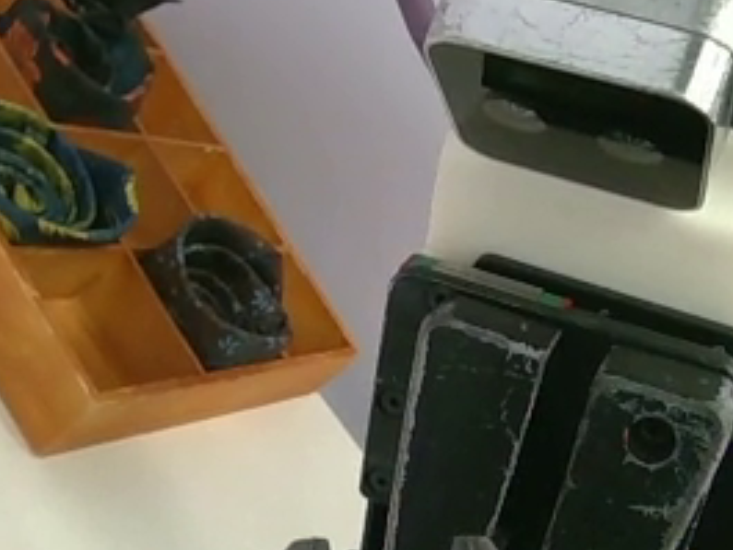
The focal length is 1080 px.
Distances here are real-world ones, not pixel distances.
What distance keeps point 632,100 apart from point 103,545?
16.72 inches

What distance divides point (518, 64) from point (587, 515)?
0.070m

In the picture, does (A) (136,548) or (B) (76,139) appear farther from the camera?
(B) (76,139)

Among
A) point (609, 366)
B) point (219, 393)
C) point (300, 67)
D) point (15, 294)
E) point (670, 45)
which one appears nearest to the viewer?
point (670, 45)

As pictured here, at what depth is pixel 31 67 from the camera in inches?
24.76

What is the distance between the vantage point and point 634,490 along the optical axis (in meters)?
0.165

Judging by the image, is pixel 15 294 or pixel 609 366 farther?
pixel 15 294

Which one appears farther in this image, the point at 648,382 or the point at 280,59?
the point at 280,59

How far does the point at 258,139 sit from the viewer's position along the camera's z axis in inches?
31.98

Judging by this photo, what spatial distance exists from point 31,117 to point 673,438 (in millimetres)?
493

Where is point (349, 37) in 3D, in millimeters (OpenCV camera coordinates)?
(-11, -163, 777)

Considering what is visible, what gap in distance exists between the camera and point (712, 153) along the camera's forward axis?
0.154m

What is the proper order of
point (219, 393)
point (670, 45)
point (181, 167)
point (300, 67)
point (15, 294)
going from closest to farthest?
point (670, 45) < point (15, 294) < point (219, 393) < point (181, 167) < point (300, 67)

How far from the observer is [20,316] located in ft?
1.683

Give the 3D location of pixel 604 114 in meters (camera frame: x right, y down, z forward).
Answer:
(0.033, -0.022, 0.154)

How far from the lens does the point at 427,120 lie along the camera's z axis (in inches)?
30.07

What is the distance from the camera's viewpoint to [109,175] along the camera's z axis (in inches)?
23.22

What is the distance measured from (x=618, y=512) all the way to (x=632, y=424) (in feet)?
0.048

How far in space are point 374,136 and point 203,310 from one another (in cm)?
25.0

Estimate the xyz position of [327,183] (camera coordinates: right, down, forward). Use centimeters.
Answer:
(-2.7, -6.4, 79.7)

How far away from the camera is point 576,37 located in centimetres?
14.7

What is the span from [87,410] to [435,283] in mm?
353

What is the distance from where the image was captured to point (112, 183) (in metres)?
0.587
